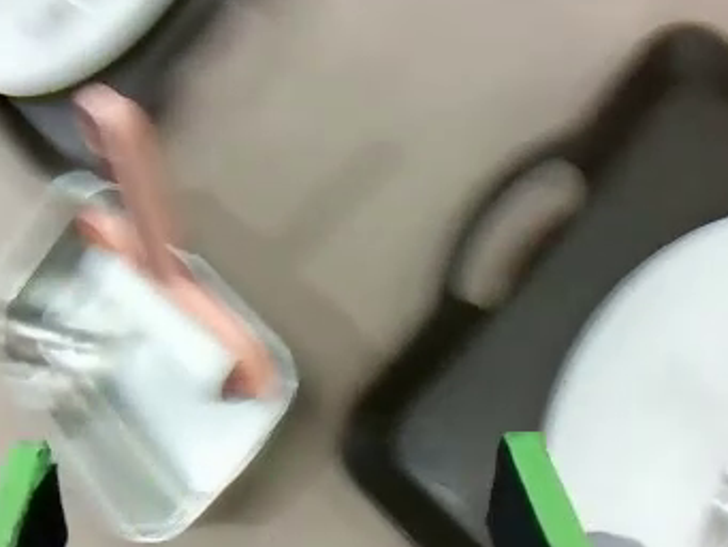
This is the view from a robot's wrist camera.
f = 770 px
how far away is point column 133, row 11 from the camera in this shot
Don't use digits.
five hundred four millimetres

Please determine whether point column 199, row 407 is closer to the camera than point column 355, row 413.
no

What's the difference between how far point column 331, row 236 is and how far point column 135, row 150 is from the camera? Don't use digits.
one hundred twenty-six millimetres

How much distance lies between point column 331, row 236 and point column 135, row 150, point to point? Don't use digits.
one hundred forty-nine millimetres

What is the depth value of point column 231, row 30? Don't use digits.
four hundred ninety millimetres

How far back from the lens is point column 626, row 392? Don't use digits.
three hundred thirty-one millimetres

